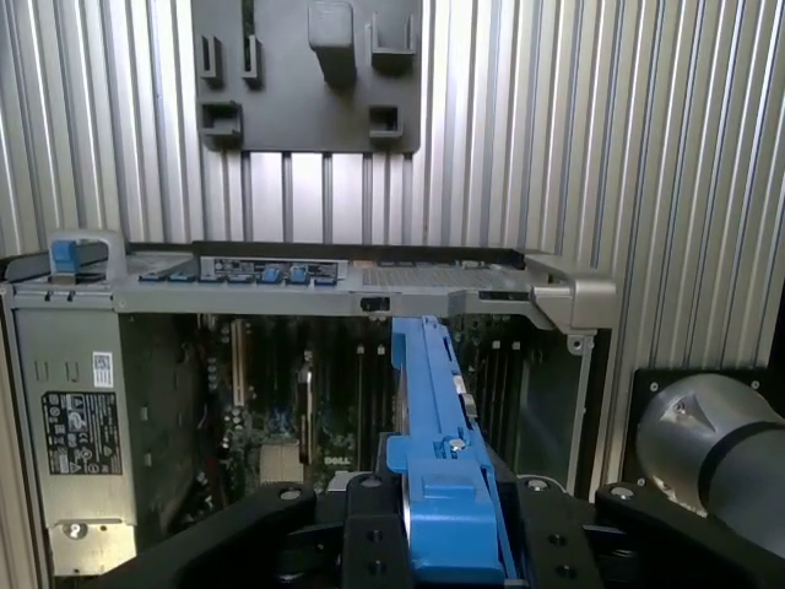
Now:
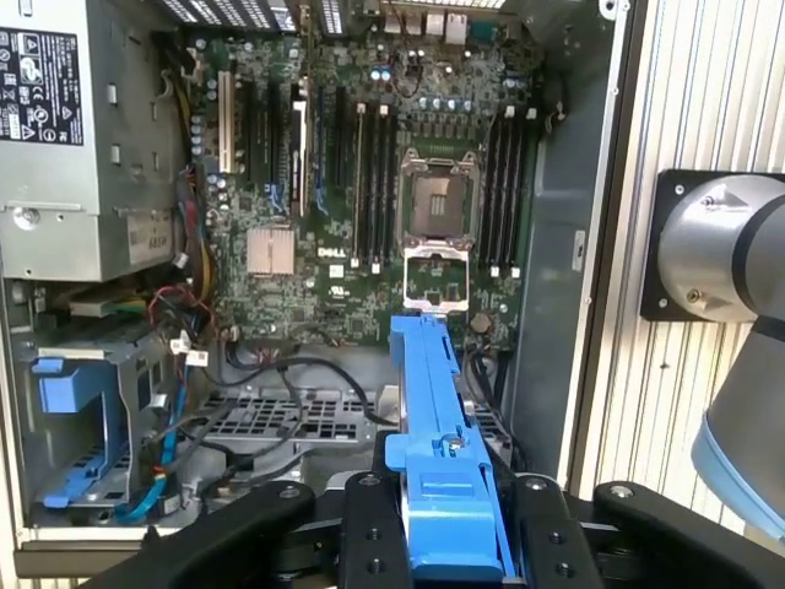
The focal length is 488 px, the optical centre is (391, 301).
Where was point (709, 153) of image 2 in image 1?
[681, 356]
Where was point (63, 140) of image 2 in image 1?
[105, 471]
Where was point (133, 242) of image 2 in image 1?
[162, 511]
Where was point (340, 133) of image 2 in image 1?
[342, 364]
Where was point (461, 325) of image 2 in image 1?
hidden
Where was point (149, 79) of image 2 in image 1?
[171, 357]
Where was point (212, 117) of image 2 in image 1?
[226, 355]
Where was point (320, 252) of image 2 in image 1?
[327, 460]
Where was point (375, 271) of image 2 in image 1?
hidden
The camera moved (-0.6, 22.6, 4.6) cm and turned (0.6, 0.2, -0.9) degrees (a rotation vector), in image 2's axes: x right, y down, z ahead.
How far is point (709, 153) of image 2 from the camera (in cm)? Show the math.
In image 1: (681, 356)
Lens distortion: small
Corrected for the turn = (681, 356) rotated by (-0.6, -0.2, 0.9) degrees = (678, 366)
Disparity in y = 366 - 153 = 213 px
Pixels from centre = 366 - 301 = 65 px
Depth = (focal length * move down - pixels from centre * move ahead) / disparity = (488 * 22.6 - 65 * 4.6) / 213 = (11028.8 - 299) / 213 = 10729.8 / 213 = 50.4 cm
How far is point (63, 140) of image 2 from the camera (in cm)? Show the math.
In image 1: (105, 471)
Lens distortion: small
Corrected for the turn = (105, 471) rotated by (-0.6, -0.2, 0.9) degrees = (99, 473)
Disparity in y = 473 - 140 = 333 px
Pixels from centre = 473 - 301 = 172 px
Depth = (focal length * move down - pixels from centre * move ahead) / disparity = (488 * 22.6 - 172 * 4.6) / 333 = (11028.8 - 791.2) / 333 = 10237.6 / 333 = 30.7 cm
